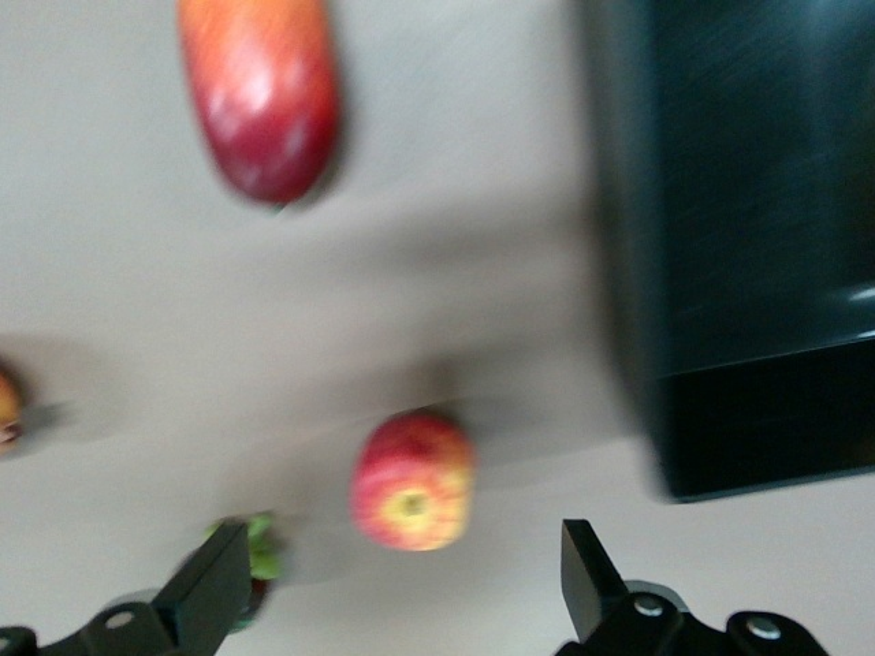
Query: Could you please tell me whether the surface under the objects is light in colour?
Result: Yes, the surface is light in colour.
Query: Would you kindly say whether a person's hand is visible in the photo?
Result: No, there isn't one.
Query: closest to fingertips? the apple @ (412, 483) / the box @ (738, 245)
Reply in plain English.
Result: Between the apple @ (412, 483) and the box @ (738, 245), the closer to the fingers is the apple.
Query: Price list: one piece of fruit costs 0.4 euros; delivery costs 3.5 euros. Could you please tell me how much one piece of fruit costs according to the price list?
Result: One piece of fruit costs 0.4 euros.
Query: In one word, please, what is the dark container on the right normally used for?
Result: Storage
